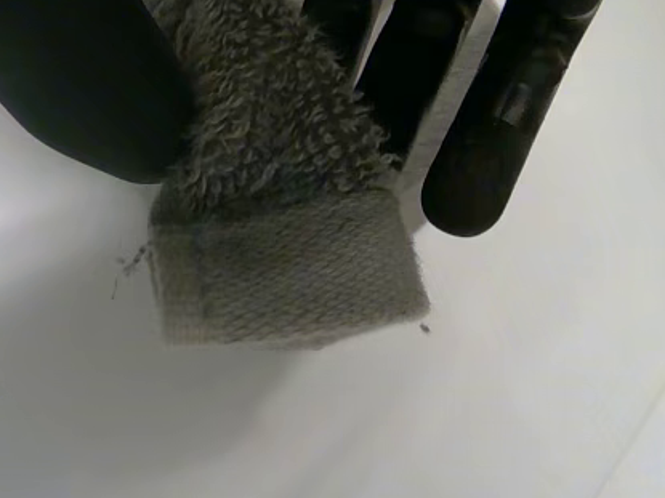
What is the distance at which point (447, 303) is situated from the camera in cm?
28.9

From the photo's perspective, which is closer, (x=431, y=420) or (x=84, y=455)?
(x=84, y=455)

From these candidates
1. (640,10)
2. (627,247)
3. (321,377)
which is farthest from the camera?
(640,10)

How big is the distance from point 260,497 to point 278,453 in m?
0.015

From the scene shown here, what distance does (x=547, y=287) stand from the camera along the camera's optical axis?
1.072 feet

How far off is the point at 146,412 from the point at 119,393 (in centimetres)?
1.1

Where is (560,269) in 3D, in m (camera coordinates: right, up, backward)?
(0.116, -0.010, -0.336)

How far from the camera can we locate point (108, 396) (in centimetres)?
19.9

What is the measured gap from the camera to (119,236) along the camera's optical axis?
0.689ft

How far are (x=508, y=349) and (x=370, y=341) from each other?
7.5 centimetres

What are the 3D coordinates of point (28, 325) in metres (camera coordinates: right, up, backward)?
(-0.096, -0.024, -0.191)

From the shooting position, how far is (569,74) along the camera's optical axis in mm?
407

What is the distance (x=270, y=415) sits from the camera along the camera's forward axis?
8.97 inches

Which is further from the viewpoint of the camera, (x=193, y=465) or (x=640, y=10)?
(x=640, y=10)

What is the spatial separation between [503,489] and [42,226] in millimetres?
211

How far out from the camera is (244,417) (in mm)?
222

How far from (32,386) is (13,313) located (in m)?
0.024

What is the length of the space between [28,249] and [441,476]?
0.588 feet

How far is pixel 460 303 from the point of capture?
0.293 meters

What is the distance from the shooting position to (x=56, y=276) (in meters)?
0.198

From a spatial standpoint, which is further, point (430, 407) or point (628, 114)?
point (628, 114)

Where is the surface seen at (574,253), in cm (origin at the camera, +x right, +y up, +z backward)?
(12.7, -0.2, -34.7)

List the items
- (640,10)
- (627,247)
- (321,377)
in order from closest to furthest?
(321,377) < (627,247) < (640,10)
